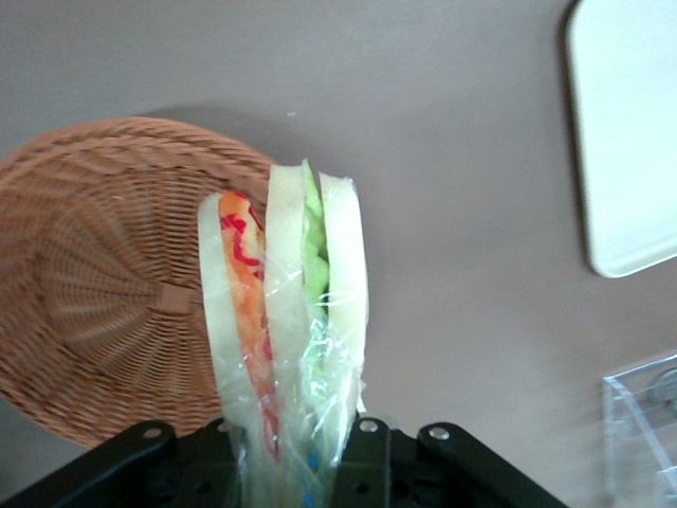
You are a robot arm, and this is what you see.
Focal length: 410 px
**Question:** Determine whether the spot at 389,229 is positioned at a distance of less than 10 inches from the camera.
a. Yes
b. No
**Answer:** b

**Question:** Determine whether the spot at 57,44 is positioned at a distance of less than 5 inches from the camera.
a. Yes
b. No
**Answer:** b

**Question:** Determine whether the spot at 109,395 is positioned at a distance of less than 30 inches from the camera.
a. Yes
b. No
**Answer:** a

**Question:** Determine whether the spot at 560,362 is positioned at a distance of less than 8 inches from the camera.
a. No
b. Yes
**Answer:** a

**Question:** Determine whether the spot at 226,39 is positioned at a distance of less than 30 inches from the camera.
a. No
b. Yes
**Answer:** b

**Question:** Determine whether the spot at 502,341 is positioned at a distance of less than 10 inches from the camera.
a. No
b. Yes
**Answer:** a

